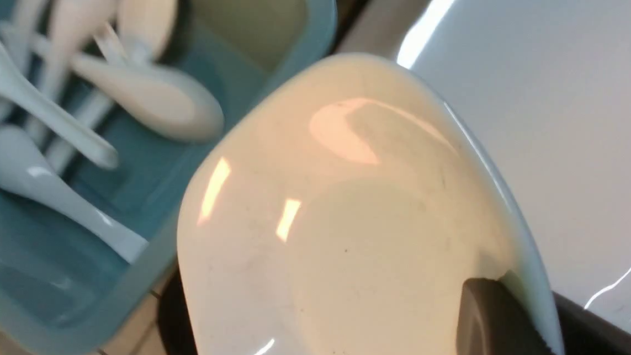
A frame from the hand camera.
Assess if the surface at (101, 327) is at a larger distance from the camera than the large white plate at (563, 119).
Nope.
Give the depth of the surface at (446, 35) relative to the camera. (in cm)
32.9
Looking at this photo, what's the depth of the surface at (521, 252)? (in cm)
10.5
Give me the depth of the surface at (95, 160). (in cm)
31.0
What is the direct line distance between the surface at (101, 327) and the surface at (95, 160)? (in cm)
12.2
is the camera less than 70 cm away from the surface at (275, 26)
Yep.
